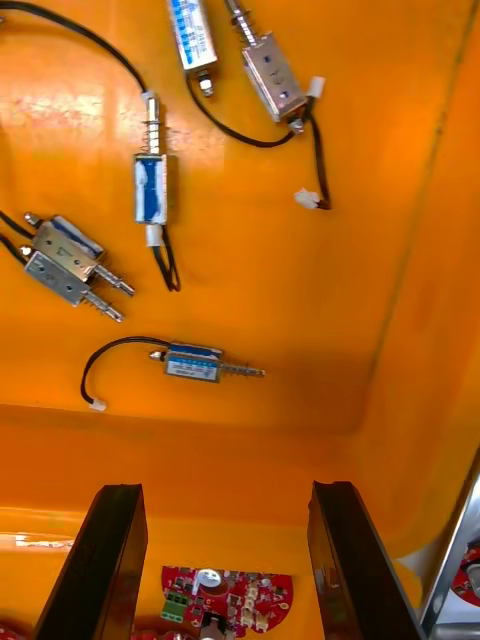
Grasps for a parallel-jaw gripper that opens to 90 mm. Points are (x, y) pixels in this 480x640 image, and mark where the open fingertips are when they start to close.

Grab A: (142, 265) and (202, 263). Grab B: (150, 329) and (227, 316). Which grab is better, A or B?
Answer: A

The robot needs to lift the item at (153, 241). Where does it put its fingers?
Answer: [[138, 257], [198, 249]]

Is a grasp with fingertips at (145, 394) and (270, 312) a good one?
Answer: No

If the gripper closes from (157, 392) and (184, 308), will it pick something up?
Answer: Yes

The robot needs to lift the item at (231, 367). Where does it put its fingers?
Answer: [[178, 384], [190, 325]]

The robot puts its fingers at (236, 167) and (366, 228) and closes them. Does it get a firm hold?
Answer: Yes

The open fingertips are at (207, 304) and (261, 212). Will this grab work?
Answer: No

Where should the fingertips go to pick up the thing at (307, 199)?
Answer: [[291, 227], [316, 167]]

